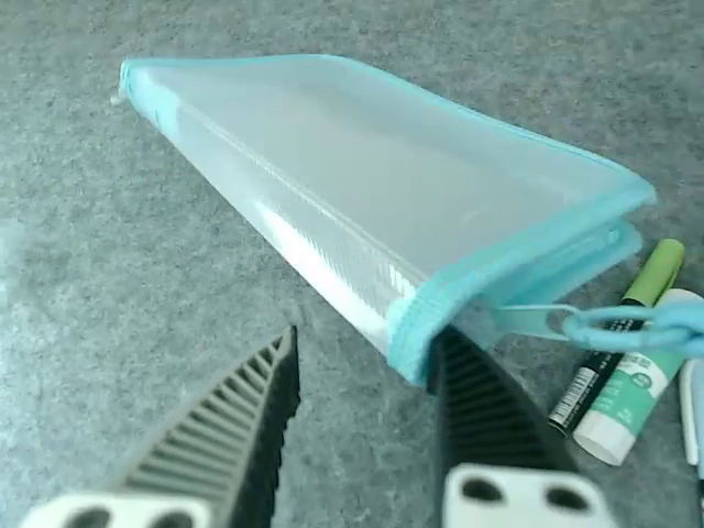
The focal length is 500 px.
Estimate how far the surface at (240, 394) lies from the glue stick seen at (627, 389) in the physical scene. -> 5.8 in
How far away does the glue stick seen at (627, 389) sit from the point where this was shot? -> 7.1 in
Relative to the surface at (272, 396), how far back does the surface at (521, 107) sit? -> 5.0 in
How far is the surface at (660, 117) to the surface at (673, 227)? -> 2.0 in
